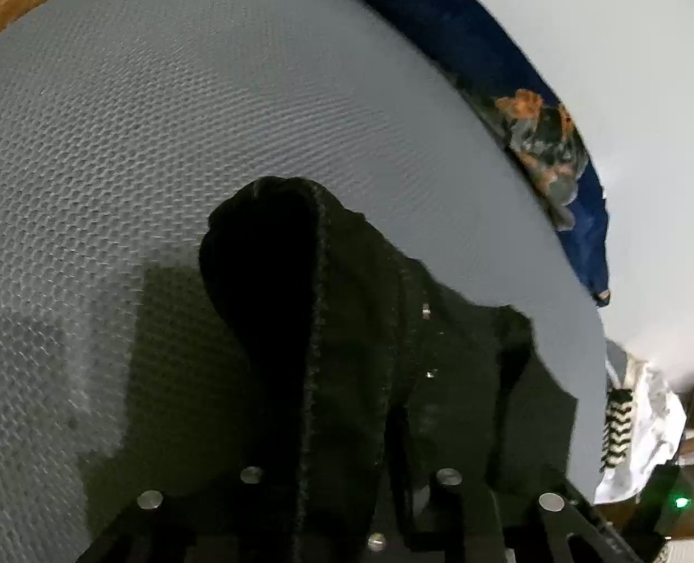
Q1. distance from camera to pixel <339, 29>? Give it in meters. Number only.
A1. 0.281

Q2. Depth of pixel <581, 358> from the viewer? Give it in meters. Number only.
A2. 0.549

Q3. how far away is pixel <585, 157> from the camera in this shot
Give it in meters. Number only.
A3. 0.435

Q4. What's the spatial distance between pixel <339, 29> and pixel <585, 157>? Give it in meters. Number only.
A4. 0.424

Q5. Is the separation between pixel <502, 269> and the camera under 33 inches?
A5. yes

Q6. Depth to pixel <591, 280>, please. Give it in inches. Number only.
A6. 24.5

